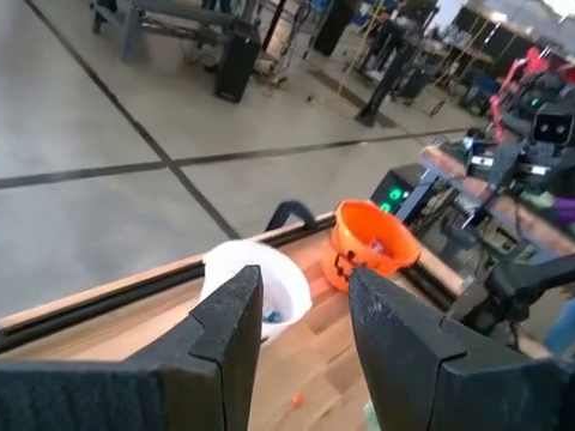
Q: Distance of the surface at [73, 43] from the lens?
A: 313 cm
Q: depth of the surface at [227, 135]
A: 303 cm
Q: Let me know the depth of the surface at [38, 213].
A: 167 cm
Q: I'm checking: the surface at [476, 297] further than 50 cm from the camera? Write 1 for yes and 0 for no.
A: 1
